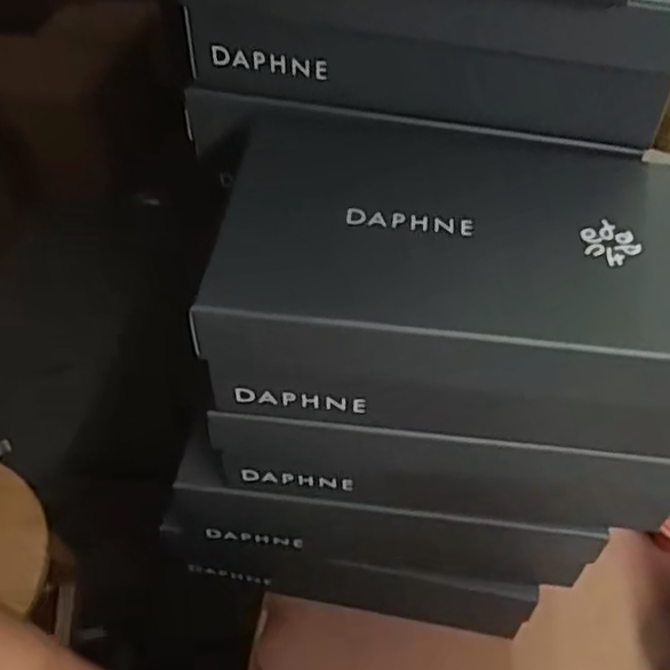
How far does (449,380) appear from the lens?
403 mm

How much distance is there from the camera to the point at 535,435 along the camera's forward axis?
1.429 ft

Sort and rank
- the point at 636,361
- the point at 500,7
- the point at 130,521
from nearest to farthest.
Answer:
1. the point at 636,361
2. the point at 500,7
3. the point at 130,521

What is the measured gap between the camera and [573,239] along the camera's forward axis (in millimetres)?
416

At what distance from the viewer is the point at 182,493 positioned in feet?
1.821

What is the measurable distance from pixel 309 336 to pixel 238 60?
0.201 meters

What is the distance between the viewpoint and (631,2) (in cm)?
39.4

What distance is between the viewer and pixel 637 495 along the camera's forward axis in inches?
18.57

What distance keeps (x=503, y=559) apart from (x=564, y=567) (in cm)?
4.5

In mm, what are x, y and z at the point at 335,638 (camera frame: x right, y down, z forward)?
(2, 253, 652)

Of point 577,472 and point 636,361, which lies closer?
point 636,361

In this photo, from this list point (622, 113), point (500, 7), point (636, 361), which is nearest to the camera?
point (636, 361)

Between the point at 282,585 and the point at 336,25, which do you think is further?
the point at 282,585

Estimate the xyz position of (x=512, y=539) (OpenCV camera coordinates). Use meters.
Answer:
(0.124, 0.142, 0.530)

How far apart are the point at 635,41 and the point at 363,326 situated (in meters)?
0.229

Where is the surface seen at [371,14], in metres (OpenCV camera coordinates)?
(0.021, -0.185, 0.433)

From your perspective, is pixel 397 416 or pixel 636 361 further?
pixel 397 416

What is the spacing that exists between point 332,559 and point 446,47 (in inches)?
15.08

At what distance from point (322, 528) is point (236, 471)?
89mm

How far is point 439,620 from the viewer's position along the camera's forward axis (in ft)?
2.156

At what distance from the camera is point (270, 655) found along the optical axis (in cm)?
64.7

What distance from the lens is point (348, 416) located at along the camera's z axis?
0.445 meters

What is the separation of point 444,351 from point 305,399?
9.1 centimetres
